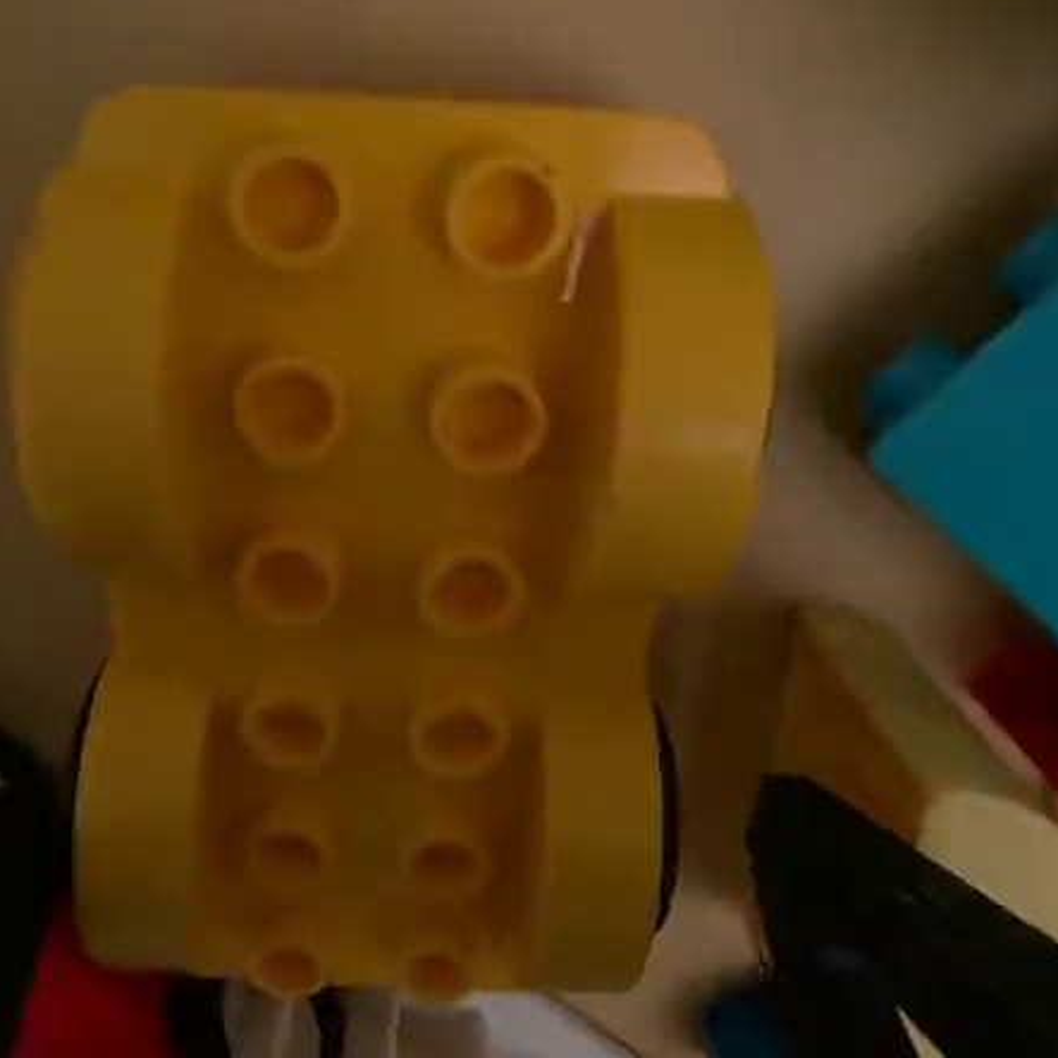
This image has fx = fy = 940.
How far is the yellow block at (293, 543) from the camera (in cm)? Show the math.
Physical size ≈ 5.4 cm
Endpoints: (51, 531), (724, 567)
Size in pixels = sqrt((724 - 51)^2 + (567 - 531)^2) = 674 px
Depth = focal length * physical size / size in pixels = 940 * 5.4 / 674 = 7.5 cm
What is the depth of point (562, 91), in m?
0.088
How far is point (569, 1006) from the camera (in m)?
0.136
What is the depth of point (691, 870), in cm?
12.4
